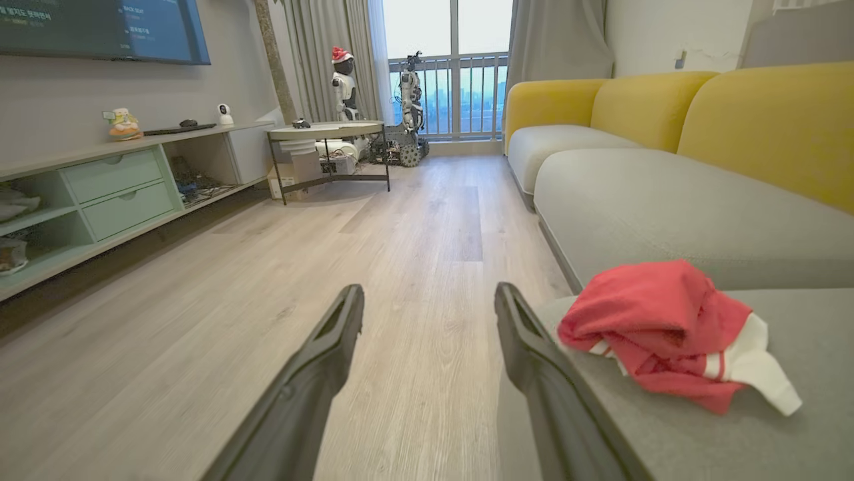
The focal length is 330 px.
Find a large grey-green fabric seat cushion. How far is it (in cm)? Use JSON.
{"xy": [636, 204], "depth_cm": 80.4}
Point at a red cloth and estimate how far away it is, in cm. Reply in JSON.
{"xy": [650, 306], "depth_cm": 30.2}
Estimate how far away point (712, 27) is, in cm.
167.1
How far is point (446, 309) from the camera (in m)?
1.066
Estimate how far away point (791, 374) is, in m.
0.304
